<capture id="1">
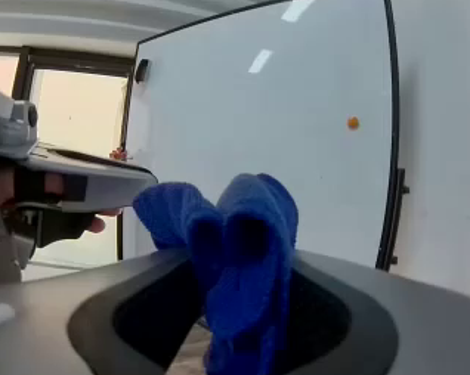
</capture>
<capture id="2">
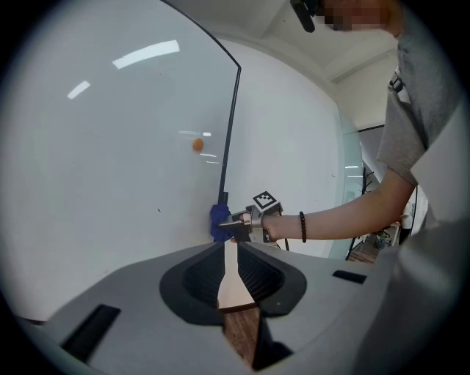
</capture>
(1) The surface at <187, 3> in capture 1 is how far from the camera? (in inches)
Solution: 38.6 inches.
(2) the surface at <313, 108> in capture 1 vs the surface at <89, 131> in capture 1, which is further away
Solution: The surface at <89, 131> in capture 1.
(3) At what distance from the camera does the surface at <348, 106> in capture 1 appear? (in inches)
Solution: 22.6 inches.
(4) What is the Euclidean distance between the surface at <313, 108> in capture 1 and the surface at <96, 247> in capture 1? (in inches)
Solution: 69.4 inches.
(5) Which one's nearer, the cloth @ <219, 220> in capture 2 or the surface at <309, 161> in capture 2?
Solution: The cloth @ <219, 220> in capture 2.
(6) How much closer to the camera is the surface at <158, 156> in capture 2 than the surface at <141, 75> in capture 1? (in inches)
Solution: 29.9 inches.
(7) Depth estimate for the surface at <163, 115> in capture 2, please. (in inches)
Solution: 7.2 inches.
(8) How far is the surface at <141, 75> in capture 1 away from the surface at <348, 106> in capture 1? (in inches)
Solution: 36.9 inches.
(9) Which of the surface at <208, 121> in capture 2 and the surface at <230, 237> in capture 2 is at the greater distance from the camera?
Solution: The surface at <230, 237> in capture 2.
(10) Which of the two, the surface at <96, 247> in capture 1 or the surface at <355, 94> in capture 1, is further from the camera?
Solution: The surface at <96, 247> in capture 1.
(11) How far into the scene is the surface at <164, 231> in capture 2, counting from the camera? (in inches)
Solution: 8.6 inches.
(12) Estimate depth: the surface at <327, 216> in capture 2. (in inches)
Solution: 9.6 inches.
